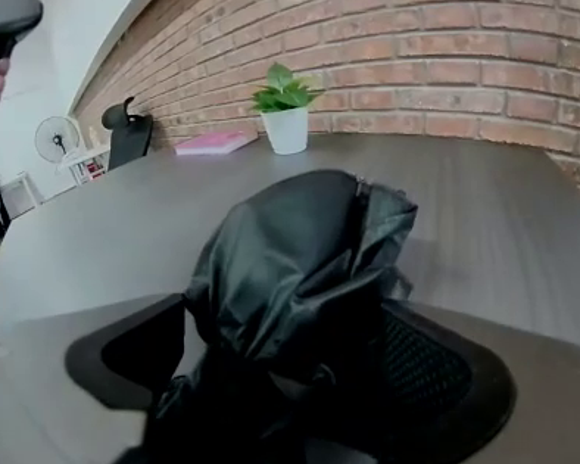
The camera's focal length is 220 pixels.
Query: I want the depth gap: how far behind the spot at (223,149) is the spot at (181,64)? (in mm)
Result: about 141 mm
Query: Need the closer of the spot at (142,234) and the spot at (415,285) to the camera.
Result: the spot at (415,285)
Query: Estimate depth: the spot at (71,201). (in mm)
Result: about 443 mm
Query: The spot at (365,142) or the spot at (158,140): which one is nearer the camera?
Result: the spot at (365,142)
Query: I need the actual distance from the spot at (365,142) to the spot at (158,140), not the on-screen one. (in mm)
Result: about 1216 mm
